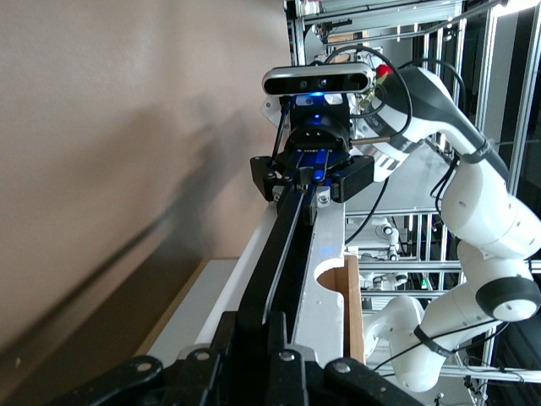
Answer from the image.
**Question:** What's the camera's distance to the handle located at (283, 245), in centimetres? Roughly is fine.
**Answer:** 19

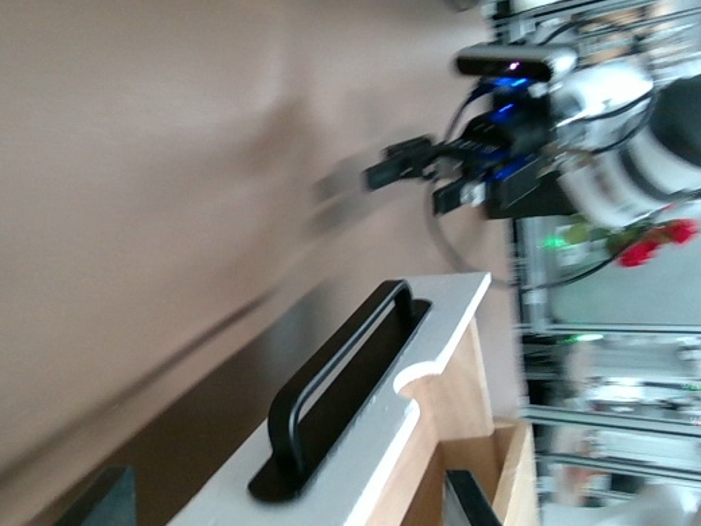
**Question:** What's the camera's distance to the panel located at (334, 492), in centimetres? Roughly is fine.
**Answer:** 22

